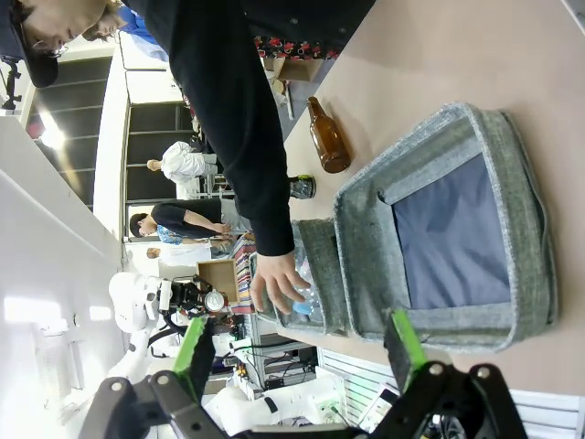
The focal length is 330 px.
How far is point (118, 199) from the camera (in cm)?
497.4
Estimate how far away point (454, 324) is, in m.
0.362
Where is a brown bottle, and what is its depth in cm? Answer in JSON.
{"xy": [332, 150], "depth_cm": 59.6}
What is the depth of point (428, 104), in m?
0.394
